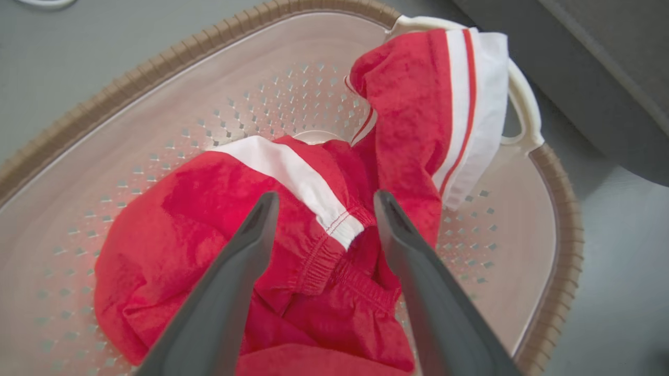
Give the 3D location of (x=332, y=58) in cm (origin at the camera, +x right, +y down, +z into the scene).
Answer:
(-0.1, -9.1, 19.0)

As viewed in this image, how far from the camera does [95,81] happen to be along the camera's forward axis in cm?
28.5

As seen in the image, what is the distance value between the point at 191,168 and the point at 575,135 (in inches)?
18.06

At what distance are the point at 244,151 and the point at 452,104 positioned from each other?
0.145m

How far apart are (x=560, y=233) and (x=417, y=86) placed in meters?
0.108

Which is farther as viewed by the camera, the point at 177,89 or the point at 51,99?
the point at 51,99

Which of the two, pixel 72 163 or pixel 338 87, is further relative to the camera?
pixel 338 87

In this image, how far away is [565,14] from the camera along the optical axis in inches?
8.89

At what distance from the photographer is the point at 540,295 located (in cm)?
12.3

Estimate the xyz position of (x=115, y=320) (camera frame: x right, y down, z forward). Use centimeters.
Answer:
(-14.3, 9.2, 15.9)

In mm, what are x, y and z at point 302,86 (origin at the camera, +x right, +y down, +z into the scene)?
(-27, -80, 216)

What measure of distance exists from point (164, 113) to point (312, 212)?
0.367 feet

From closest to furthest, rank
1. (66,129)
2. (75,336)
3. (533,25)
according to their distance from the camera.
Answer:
1. (66,129)
2. (75,336)
3. (533,25)

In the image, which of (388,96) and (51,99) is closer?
(388,96)

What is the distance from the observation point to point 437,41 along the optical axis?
5.09 inches

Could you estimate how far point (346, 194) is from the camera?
0.567ft

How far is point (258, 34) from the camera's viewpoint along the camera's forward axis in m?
0.161

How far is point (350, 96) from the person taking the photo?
220mm

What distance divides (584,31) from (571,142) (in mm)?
167

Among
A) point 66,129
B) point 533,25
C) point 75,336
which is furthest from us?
point 533,25

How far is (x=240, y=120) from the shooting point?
0.213 m

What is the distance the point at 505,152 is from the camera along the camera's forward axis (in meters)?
0.156

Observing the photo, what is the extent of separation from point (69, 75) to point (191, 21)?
0.157 metres
